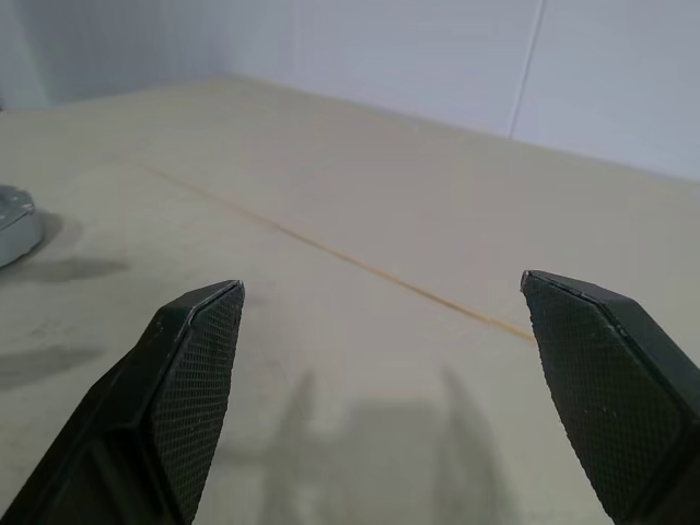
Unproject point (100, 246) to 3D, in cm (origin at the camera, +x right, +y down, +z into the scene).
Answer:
(-19.4, -1.1, 33.6)

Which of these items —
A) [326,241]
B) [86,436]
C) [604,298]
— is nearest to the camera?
[86,436]

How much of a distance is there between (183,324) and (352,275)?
24.1cm

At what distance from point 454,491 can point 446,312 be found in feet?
0.39

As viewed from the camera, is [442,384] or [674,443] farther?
[442,384]

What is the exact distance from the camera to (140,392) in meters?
0.06

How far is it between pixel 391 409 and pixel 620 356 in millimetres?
163

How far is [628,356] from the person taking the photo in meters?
0.07

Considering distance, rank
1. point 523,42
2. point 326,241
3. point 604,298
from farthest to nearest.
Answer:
point 523,42 → point 326,241 → point 604,298

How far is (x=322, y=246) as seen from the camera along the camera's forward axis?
0.34m

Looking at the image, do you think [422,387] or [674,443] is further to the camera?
[422,387]

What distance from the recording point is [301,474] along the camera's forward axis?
0.618ft

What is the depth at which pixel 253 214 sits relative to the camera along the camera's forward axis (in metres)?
0.39

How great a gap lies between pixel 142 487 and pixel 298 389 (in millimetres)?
168

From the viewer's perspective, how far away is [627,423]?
66 millimetres

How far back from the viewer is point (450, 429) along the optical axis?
0.21 m

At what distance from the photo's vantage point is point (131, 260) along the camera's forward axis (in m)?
0.32

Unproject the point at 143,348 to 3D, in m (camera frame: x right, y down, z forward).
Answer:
(-0.032, 0.014, 0.068)

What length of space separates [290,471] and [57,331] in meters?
0.17

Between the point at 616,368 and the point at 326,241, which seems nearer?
the point at 616,368

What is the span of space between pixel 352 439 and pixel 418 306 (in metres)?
0.11

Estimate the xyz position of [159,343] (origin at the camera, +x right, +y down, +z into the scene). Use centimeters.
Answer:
(-3.0, 1.3, 6.9)

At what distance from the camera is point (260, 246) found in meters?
0.34
